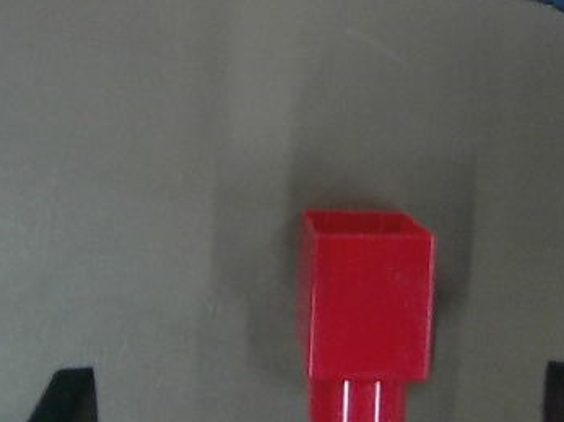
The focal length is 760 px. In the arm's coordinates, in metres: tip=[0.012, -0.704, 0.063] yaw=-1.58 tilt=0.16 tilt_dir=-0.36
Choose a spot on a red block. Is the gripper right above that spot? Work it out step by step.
Red block: pixel (366, 262)
Going straight down, the gripper lands at: (302, 348)
Gap right in the image ≈ 0.017 m
Gap up in the image ≈ 0.021 m
Image right, in the arm's axes = (cos(yaw), sin(yaw)) = (cos(-1.58), sin(-1.58)) = (-0.009, -1.000)
Image up, in the arm's axes = (-sin(yaw), cos(yaw)) = (1.000, -0.009)
Move = gap right × image right + gap up × image up = 0.017 × (-0.009, -1.000) + 0.021 × (1.000, -0.009) = (0.021, -0.017) m
Goal = tip + move = (0.012, -0.704) + (0.021, -0.017) = (0.033, -0.721) m
Length of the move = √(0.021² + (-0.017)²) = 0.027 m
Lined up (within 0.02 m)? 0.027 ≥ 0.02, so no
